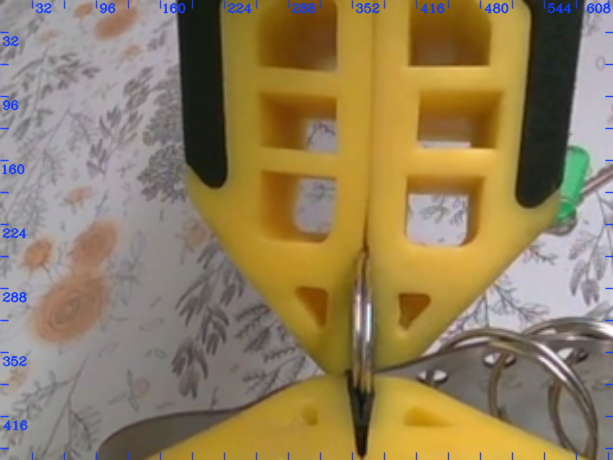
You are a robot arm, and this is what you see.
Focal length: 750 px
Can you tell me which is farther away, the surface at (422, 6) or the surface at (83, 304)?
The surface at (83, 304).
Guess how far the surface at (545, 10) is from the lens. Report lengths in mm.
90 millimeters.
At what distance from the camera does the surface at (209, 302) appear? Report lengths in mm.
387 millimeters.
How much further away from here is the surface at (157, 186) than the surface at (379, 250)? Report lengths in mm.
358 millimeters.
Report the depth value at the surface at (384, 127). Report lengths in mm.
96 millimeters.
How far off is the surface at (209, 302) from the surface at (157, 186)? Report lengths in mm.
104 millimeters.
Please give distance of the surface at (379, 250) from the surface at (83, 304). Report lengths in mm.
344 millimeters.
